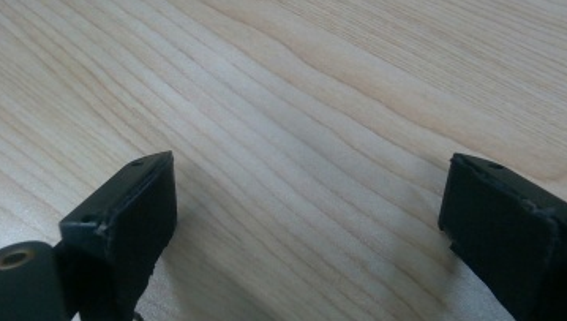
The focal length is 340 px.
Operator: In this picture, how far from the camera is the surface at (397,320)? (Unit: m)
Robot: 0.097 m.
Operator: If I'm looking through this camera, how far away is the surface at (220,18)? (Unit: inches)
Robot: 6.0 in.
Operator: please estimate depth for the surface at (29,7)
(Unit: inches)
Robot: 6.0 in.
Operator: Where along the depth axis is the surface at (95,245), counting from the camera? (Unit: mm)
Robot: 68 mm.
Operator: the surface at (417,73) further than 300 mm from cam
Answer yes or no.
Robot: No.
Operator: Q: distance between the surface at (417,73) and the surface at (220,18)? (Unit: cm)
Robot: 8.8 cm.
